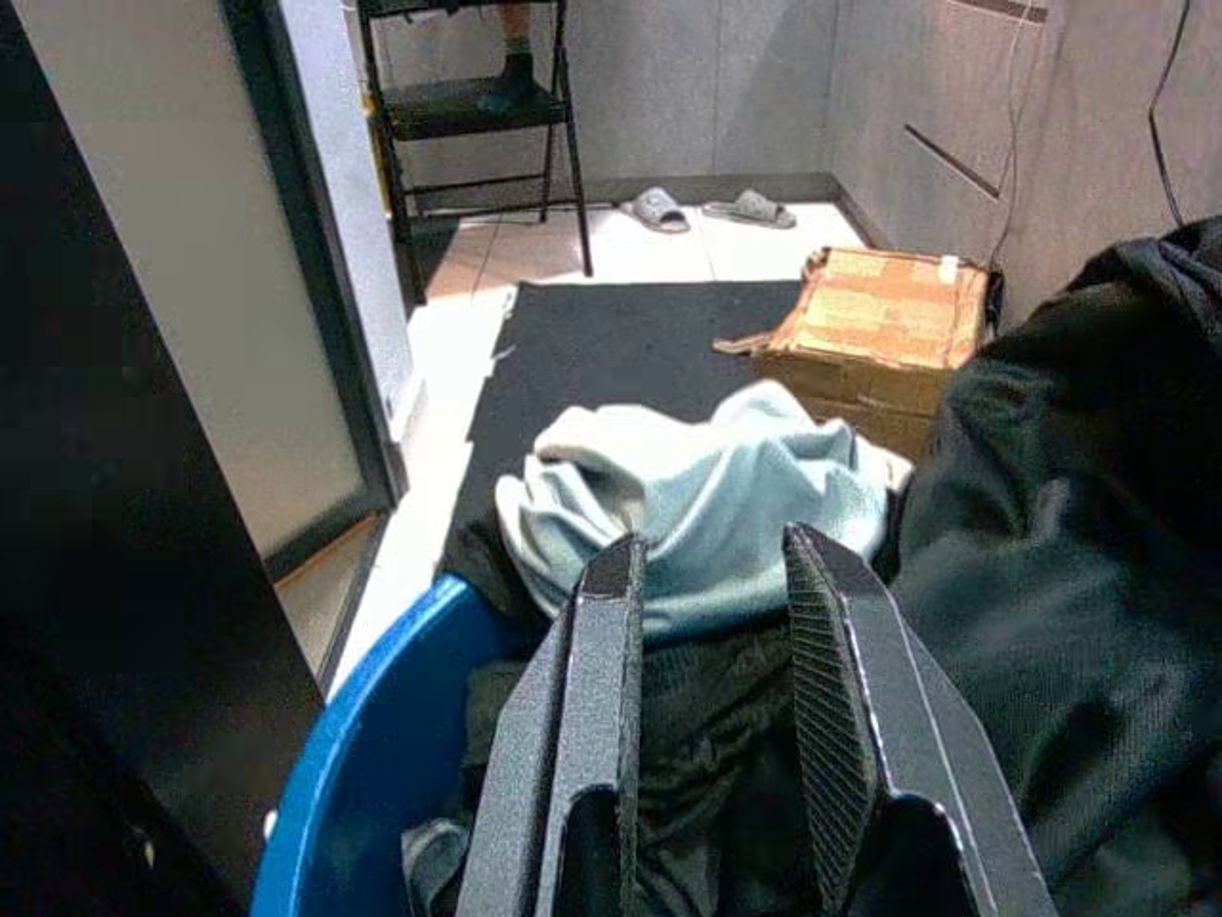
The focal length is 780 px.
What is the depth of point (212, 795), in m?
0.26
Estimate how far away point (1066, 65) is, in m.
1.01
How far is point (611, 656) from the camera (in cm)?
8.3
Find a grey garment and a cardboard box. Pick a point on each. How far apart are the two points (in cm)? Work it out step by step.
Grey garment: pixel (711, 491), depth ≈ 25.1 cm
Cardboard box: pixel (884, 323), depth ≈ 111.8 cm
Offset across the image ≈ 40.5 cm
Depth offset = 111.8 - 25.1 = 86.7 cm
Total distance = √(offset across the image² + depth offset²) = √(40.5² + 86.7²) = 95.7 cm
